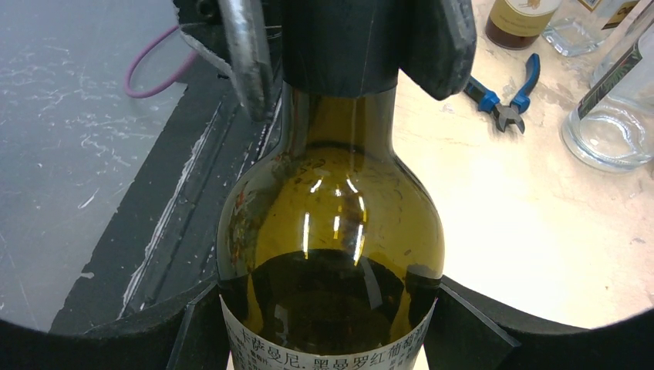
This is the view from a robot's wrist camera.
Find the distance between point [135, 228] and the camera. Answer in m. 0.309 m
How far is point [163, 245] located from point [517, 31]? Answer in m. 0.496 m
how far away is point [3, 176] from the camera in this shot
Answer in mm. 330 mm
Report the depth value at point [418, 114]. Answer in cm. 40.1 cm
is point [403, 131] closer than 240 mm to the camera no
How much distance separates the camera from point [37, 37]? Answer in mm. 429 mm
